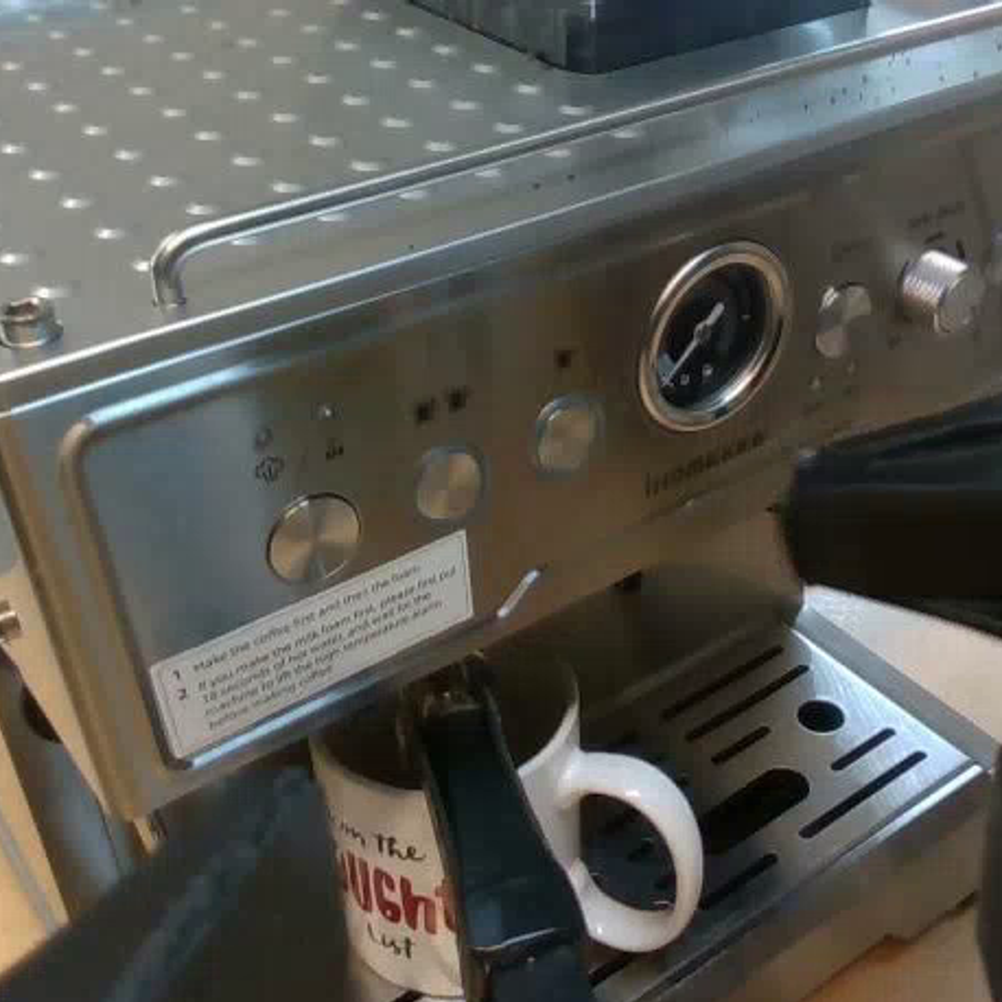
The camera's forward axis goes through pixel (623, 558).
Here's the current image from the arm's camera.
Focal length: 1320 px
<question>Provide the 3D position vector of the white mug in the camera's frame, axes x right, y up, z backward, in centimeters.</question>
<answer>(-6.8, -10.9, -40.2)</answer>
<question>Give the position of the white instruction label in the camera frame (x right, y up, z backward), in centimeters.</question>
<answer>(-7.1, -2.2, -26.3)</answer>
